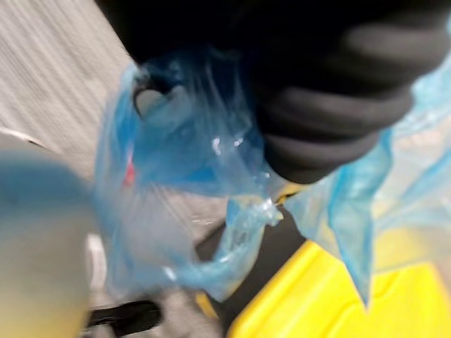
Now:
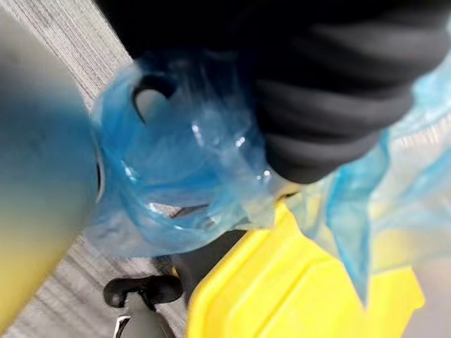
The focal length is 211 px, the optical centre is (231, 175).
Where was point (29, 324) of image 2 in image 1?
out of view
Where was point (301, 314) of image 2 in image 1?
out of view
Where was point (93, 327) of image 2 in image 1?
out of view
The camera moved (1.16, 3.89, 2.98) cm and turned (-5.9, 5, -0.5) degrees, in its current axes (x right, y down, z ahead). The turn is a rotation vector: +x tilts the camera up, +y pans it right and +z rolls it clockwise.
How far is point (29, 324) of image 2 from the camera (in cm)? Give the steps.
Same point in image 1: out of view, so can't triangulate
Depth ≈ 47.2 cm
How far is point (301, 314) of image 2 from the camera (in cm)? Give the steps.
Same point in image 1: out of view, so can't triangulate
Depth ≈ 20.0 cm
